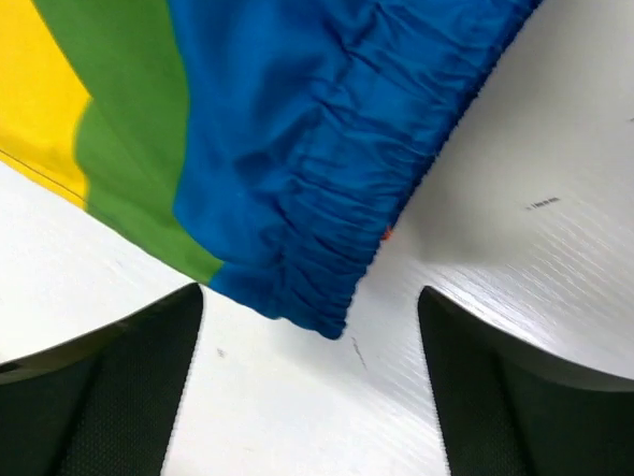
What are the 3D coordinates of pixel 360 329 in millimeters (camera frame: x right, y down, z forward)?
(19, 41, 187)

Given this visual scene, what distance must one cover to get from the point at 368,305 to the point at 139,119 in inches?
4.73

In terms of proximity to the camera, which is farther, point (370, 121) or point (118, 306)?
point (118, 306)

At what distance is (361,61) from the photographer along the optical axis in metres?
0.135

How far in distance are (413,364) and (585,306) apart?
0.239 feet

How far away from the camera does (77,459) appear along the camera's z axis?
0.077 metres

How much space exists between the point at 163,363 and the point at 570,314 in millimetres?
143

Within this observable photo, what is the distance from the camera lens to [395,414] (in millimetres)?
201

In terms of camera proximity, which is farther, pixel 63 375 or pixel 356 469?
pixel 356 469

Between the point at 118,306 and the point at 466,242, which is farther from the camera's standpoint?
the point at 118,306

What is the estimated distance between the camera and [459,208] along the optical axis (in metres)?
0.152

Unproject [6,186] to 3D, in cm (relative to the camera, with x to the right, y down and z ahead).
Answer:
(-15.9, -2.6, 21.6)

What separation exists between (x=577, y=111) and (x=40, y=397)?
15.4 centimetres

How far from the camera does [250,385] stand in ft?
0.731

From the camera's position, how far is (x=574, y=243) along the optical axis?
5.69 inches

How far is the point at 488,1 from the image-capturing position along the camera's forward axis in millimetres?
118

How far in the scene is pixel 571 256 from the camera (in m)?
0.147

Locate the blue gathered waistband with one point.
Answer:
(336, 211)
